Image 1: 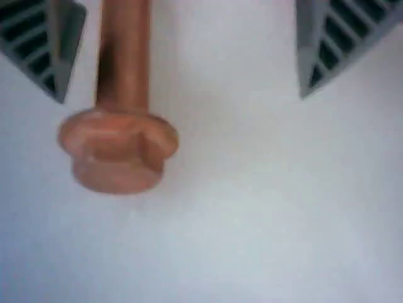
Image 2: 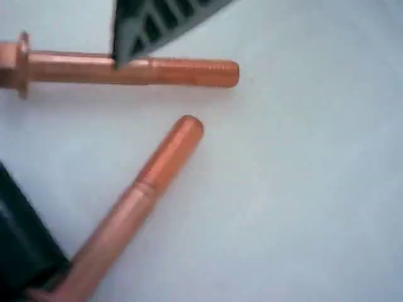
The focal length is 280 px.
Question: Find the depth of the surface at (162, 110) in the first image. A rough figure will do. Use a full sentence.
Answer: The camera sees the surface at (162, 110) in the first image at a depth of 138 millimetres.

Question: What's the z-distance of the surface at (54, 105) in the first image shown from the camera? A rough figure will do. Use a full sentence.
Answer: The surface at (54, 105) in the first image shown is at a depth of 142 millimetres.

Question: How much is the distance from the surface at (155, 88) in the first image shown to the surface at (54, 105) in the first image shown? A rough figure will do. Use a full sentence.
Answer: The surface at (155, 88) in the first image shown and the surface at (54, 105) in the first image shown are 53 millimetres apart.

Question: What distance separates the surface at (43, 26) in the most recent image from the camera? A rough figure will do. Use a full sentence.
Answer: The z-distance from the camera to the surface at (43, 26) in the most recent image is 168 millimetres.

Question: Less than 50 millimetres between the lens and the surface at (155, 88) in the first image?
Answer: No

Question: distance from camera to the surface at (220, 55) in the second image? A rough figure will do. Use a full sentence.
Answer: The estimated depth of the surface at (220, 55) in the second image from the camera is 175 millimetres.

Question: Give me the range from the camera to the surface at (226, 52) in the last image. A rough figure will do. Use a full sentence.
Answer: The z-distance from the camera to the surface at (226, 52) in the last image is 176 millimetres.

